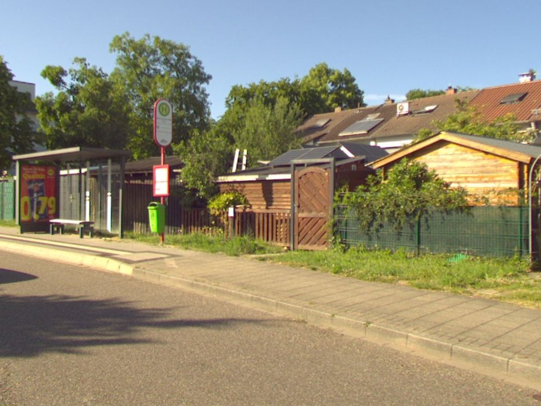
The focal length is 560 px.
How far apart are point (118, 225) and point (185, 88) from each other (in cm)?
2505

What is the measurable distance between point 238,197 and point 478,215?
6284 mm

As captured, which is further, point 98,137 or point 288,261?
point 98,137

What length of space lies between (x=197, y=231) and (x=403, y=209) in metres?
6.05

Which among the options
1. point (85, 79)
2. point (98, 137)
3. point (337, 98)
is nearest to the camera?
point (98, 137)

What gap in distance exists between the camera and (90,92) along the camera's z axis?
35384mm

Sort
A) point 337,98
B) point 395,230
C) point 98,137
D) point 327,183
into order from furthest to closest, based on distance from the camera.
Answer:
point 337,98, point 98,137, point 327,183, point 395,230

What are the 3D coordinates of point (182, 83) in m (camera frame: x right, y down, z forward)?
(-6.60, -8.63, 41.03)

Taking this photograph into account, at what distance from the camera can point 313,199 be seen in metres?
12.9

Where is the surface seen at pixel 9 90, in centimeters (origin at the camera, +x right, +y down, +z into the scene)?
(-1524, -639, 3135)

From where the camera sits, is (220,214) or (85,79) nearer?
(220,214)

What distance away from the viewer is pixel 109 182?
15.6m

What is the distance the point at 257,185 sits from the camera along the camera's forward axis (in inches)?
570

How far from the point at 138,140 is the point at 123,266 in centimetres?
3322

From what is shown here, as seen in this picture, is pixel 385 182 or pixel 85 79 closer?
pixel 385 182

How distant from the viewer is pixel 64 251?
40.9 feet

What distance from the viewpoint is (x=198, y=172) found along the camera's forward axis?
1477cm

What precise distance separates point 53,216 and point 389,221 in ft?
36.4

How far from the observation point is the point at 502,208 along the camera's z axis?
10.2 meters

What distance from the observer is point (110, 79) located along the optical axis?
40965 mm

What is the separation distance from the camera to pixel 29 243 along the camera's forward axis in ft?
47.6

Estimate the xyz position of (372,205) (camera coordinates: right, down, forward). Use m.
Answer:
(2.09, 0.05, 11.85)

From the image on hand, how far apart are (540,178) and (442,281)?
319cm
